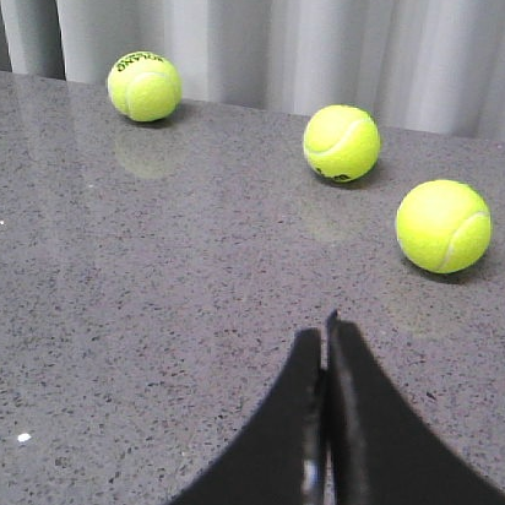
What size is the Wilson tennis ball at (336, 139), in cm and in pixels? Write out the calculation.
Actual size ~ 6.7 cm
Endpoints: (307, 125), (376, 159)
Size in pixels = sqrt((376 - 307)**2 + (159 - 125)**2) = 77 px
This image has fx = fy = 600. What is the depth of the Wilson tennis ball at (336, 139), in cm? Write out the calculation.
Depth = focal length * actual size / size in pixels = 600 * 6.7 / 77 = 52.2 cm
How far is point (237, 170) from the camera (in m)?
0.538
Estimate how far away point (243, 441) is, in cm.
7.6
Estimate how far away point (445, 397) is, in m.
0.342
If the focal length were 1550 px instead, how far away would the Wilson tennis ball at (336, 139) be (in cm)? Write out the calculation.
Depth = focal length * actual size / size in pixels = 1550 * 6.7 / 77 = 134.9 cm
